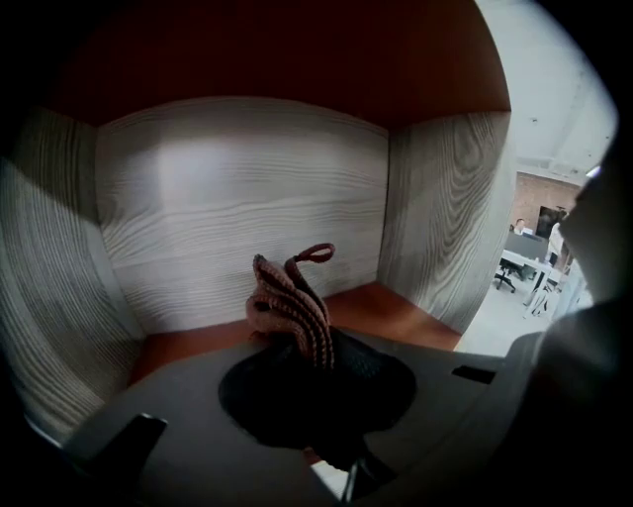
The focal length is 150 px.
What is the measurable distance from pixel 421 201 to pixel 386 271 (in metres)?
0.10

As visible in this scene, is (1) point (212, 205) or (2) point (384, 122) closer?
(1) point (212, 205)

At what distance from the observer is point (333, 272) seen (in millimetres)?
174

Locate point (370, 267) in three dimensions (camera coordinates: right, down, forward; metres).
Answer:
(0.074, 0.020, 0.201)

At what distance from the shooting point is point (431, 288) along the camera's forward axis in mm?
138

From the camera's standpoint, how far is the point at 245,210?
111 millimetres

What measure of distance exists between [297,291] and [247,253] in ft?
0.20

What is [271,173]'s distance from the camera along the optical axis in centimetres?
11.0

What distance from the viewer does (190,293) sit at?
10.7cm

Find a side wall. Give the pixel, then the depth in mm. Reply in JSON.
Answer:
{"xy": [439, 219], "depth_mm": 120}

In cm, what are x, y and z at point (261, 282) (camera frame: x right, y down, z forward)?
(-3.7, 1.9, 9.4)

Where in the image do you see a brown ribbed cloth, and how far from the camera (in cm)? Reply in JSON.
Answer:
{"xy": [289, 303], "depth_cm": 8.7}

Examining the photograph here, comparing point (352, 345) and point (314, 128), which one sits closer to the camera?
point (352, 345)

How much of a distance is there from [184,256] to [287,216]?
0.307 ft

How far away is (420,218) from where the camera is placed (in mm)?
139

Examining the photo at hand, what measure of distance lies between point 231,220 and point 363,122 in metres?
0.17

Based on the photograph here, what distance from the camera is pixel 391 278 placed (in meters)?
0.19

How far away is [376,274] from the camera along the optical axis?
0.21 metres
